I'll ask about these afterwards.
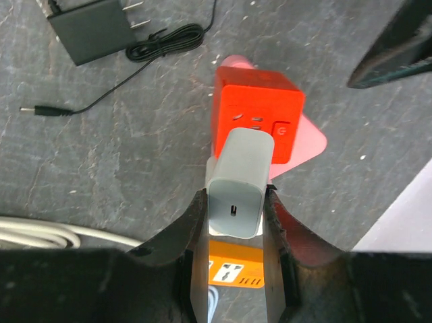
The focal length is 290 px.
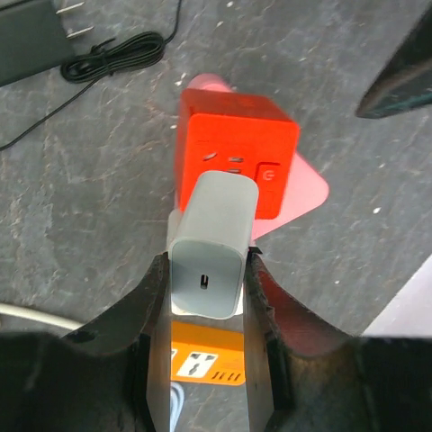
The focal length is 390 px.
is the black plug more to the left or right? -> left
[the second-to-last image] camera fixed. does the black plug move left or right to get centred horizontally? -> right
